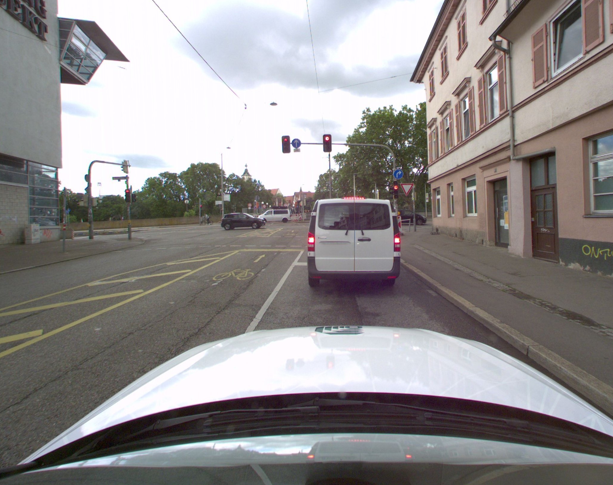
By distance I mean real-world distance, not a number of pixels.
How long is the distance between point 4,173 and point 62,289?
50.4 ft

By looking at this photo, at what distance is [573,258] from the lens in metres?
6.58

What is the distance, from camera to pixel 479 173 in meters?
11.1

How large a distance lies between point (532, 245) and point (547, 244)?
1.87 ft

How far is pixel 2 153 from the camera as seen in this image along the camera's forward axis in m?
15.3

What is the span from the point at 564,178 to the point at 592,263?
2164 mm

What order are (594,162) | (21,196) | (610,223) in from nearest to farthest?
(610,223), (594,162), (21,196)

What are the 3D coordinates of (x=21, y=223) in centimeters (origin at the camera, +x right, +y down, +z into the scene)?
(-1594, -119, 1811)

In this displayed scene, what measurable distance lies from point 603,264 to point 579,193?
5.52ft

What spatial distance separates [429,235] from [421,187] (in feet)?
120

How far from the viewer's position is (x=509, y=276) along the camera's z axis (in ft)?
20.8

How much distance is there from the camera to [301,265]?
880cm

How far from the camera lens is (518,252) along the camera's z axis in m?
8.62

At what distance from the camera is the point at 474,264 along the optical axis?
7.88 metres

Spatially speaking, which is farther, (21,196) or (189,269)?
(21,196)

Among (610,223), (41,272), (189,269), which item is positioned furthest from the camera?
(41,272)

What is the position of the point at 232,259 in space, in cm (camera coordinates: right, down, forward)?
(-240, 54, 1010)

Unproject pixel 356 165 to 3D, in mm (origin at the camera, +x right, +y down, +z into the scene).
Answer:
(7458, -11119, 40821)

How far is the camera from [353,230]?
5489 mm

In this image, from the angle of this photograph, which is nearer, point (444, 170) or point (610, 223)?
point (610, 223)

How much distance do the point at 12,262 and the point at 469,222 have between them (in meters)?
18.5

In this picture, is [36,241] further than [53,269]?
Yes

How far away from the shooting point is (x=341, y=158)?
44.6 m
